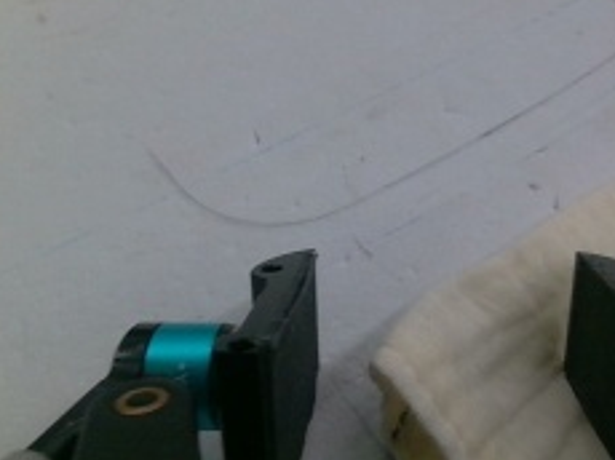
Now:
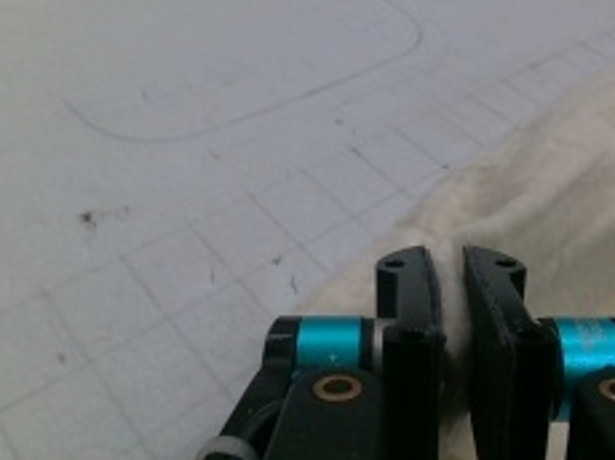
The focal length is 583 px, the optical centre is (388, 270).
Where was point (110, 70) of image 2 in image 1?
[210, 96]
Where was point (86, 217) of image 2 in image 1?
hidden
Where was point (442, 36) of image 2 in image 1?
out of view
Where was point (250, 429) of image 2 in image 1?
on the gripper
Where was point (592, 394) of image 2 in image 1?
on the gripper
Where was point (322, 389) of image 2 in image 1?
on the gripper
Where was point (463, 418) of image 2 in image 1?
on the gripper
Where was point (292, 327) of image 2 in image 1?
on the gripper
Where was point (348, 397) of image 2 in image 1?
on the gripper
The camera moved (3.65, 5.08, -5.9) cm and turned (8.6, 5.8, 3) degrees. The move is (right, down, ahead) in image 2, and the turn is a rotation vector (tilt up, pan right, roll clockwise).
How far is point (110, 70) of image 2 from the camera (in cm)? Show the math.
In image 1: (210, 96)
Lens distortion: small
Corrected for the turn = (210, 96) rotated by (-8.6, -5.8, -3) degrees = (143, 194)
Disparity in y = 194 - 70 = 124 px
Pixels from centre = 194 - 270 = -76 px
Depth = (focal length · move down - pixels from centre · move ahead) / disparity = (583 · 5.08 - (-76) · (-5.9)) / 124 = (2961.64 - 448.4) / 124 = 2513.24 / 124 = 20.3 cm
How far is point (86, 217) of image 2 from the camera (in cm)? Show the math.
In image 1: hidden, so can't triangulate
Depth by eye ≈ 15.7 cm
